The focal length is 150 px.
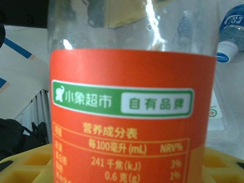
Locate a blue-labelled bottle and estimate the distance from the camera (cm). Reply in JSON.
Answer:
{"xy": [232, 26], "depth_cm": 23.3}

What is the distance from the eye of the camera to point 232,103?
230 millimetres

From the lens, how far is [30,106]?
0.650 m

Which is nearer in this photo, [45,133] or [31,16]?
[31,16]

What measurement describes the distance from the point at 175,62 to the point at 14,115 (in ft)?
2.663

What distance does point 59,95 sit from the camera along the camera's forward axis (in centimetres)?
4.7

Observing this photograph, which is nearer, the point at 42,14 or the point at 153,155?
the point at 153,155

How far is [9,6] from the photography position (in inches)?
3.09

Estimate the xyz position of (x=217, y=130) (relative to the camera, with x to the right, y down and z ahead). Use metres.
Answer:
(0.118, 0.048, 0.182)

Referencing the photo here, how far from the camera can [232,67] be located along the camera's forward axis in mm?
257

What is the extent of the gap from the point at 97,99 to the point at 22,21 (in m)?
0.075

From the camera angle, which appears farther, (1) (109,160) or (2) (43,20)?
(2) (43,20)

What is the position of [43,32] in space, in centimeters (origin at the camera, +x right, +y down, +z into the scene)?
(-17.8, -13.5, 33.9)

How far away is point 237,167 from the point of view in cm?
5.9

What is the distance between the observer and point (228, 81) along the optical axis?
0.249 metres

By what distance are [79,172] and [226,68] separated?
30.1 cm

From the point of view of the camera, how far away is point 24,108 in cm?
66.4
